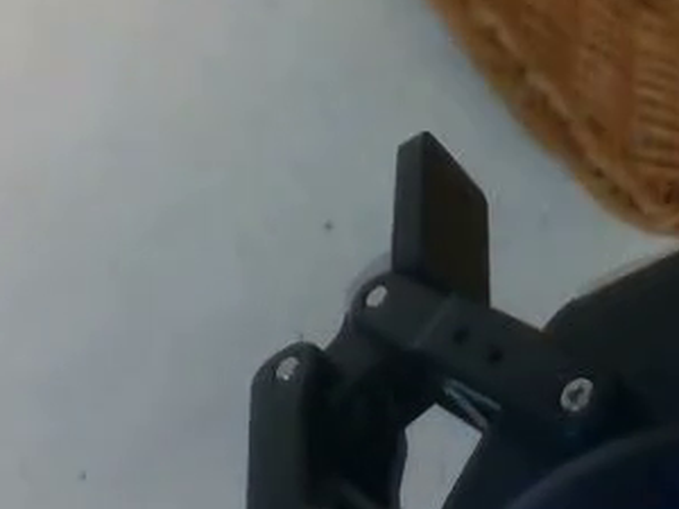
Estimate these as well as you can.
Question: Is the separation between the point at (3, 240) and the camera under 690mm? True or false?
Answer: true

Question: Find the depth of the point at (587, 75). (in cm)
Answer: roughly 35.2cm

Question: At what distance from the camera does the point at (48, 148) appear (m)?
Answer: roughly 0.442m

